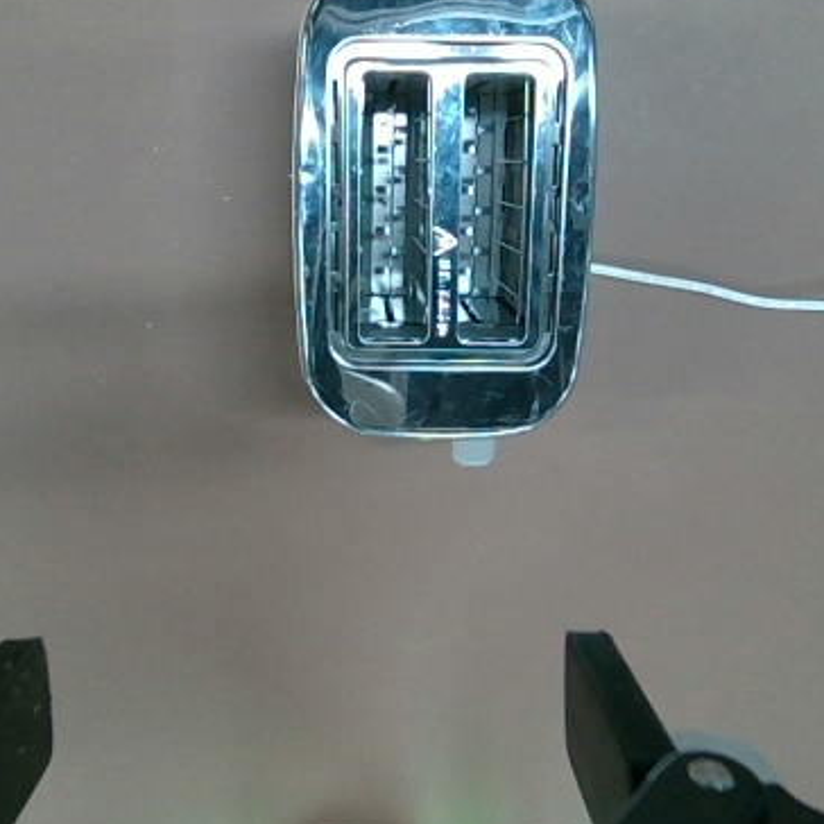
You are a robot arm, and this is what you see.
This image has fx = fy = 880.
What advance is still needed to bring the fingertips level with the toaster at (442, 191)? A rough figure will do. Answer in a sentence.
The approach depth from the fingertips to the toaster at (442, 191) is about 30 centimetres.
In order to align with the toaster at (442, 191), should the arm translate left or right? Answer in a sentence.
Measured against the claw, the toaster at (442, 191) lies right.
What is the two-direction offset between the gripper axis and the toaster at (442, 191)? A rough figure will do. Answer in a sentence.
To line the gripper up with the toaster at (442, 191) in its own frame, it should move 5 centimetres right and 10 centimetres up.
